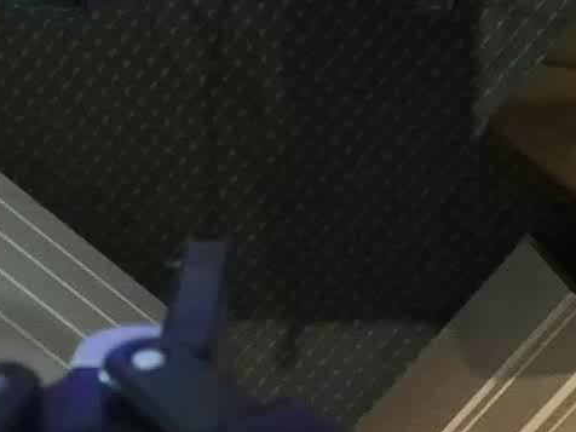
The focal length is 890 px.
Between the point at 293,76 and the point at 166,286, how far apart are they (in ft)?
1.232

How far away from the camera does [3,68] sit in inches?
52.09

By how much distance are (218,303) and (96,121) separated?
1.234m

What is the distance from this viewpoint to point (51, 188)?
1.355 m

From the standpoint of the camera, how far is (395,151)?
51.12 inches

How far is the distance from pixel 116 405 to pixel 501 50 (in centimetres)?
121.6

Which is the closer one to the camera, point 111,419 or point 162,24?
point 111,419

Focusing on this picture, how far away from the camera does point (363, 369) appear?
1.370 meters

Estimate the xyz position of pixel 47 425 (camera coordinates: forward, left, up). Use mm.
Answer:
(112, 30, -26)

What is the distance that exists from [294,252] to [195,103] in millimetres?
267

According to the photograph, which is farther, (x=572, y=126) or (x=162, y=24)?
(x=162, y=24)

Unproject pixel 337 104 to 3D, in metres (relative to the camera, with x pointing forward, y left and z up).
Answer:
(1.292, -0.072, 0.164)

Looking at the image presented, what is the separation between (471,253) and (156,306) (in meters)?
0.469

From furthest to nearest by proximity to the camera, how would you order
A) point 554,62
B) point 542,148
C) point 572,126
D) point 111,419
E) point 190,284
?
point 554,62, point 542,148, point 572,126, point 190,284, point 111,419

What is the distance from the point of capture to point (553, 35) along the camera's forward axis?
1.242 m

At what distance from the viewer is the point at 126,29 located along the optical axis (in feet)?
4.249

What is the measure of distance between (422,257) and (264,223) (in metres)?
0.243

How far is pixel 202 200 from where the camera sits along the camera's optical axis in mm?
1339

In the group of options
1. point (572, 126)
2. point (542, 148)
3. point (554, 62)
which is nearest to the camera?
point (572, 126)

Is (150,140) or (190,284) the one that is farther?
(150,140)

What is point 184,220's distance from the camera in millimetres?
1349

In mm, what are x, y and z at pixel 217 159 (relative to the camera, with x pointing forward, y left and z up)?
(1324, 105, 85)

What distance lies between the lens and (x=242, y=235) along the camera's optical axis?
134.5cm
